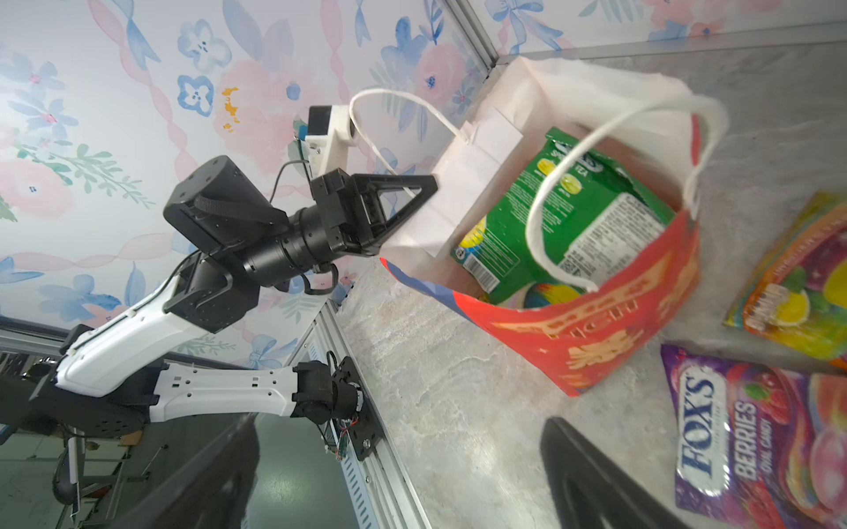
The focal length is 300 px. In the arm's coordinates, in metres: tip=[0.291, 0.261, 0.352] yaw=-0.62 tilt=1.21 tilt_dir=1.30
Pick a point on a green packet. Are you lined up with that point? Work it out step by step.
Green packet: pixel (607, 215)
Where the gripper would land if it went straight down: (618, 464)
Error right in the picture: about 0.080 m, ignoring height (the point only appears left of the landing spot because of the viewpoint)
Error up in the picture: about 0.142 m
Picture right, in the arm's axes = (cos(yaw), sin(yaw)) = (cos(-0.62), sin(-0.62)) = (0.814, -0.581)
Picture up, in the arm's axes = (-sin(yaw), cos(yaw)) = (0.581, 0.814)
Move = error right * picture right + error up * picture up = 0.080 * (0.814, -0.581) + 0.142 * (0.581, 0.814) = (0.148, 0.069) m
Target = tip + move = (0.291, 0.261) + (0.148, 0.069) = (0.439, 0.330) m
Distance to move = sqrt(0.148^2 + 0.069^2) = 0.163 m
Lined up (within 0.02 m)? 0.163 >= 0.02, so no
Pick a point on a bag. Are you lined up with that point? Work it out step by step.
Bag: pixel (578, 338)
Where the gripper would land if it went straight down: (618, 464)
Error right in the picture: about 0.034 m, ignoring height (the point only appears left of the landing spot because of the viewpoint)
Error up in the picture: about 0.062 m
Picture right, in the arm's axes = (cos(yaw), sin(yaw)) = (cos(-0.62), sin(-0.62)) = (0.814, -0.581)
Picture up, in the arm's axes = (-sin(yaw), cos(yaw)) = (0.581, 0.814)
Move = error right * picture right + error up * picture up = 0.034 * (0.814, -0.581) + 0.062 * (0.581, 0.814) = (0.064, 0.031) m
Target = tip + move = (0.291, 0.261) + (0.064, 0.031) = (0.355, 0.292) m
Distance to move = sqrt(0.064^2 + 0.031^2) = 0.071 m
Lined up (within 0.02 m)? 0.071 >= 0.02, so no
